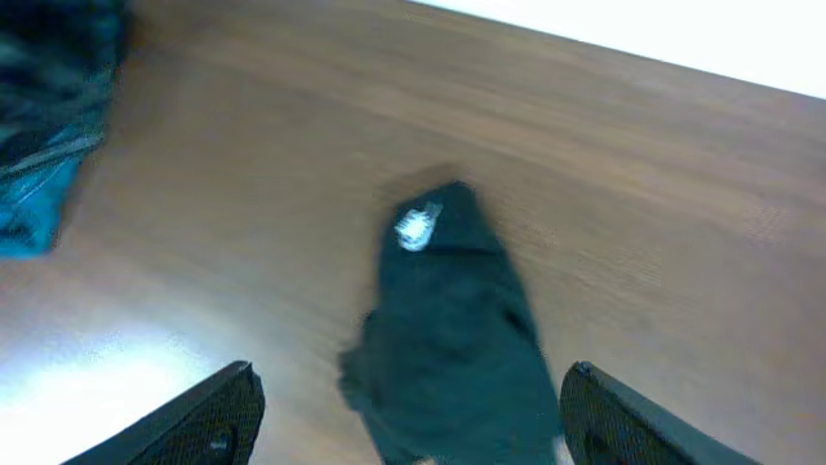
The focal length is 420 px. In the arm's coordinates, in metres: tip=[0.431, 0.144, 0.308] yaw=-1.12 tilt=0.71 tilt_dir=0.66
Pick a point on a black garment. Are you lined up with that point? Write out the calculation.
Black garment: pixel (445, 385)
Going straight down, the gripper lands at: (468, 357)
Gap right in the picture ≈ -0.018 m
Gap up in the picture ≈ -0.022 m
Picture right, in the arm's axes = (cos(yaw), sin(yaw)) = (cos(-1.12), sin(-1.12)) = (0.436, -0.900)
Picture up, in the arm's axes = (-sin(yaw), cos(yaw)) = (0.900, 0.436)
Move = gap right · picture right + gap up · picture up = -0.018 · (0.436, -0.900) + (-0.022) · (0.900, 0.436) = (-0.028, 0.007) m
New position = tip + move = (0.431, 0.144) + (-0.028, 0.007) = (0.403, 0.151) m
Distance to move = √((-0.028)² + 0.007²) = 0.029 m
Lined up (within 0.02 m)? 0.029 ≥ 0.02, so no
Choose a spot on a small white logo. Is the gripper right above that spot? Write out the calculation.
Small white logo: pixel (417, 225)
Going straight down, the gripper lands at: (468, 357)
Gap right in the picture ≈ -0.044 m
Gap up in the picture ≈ 0.114 m
Picture right, in the arm's axes = (cos(yaw), sin(yaw)) = (cos(-1.12), sin(-1.12)) = (0.436, -0.900)
Picture up, in the arm's axes = (-sin(yaw), cos(yaw)) = (0.900, 0.436)
Move = gap right · picture right + gap up · picture up = -0.044 · (0.436, -0.900) + 0.114 · (0.900, 0.436) = (0.083, 0.089) m
New position = tip + move = (0.431, 0.144) + (0.083, 0.089) = (0.514, 0.233) m
Distance to move = √(0.083² + 0.089²) = 0.122 m
Lined up (within 0.02 m)? 0.122 ≥ 0.02, so no
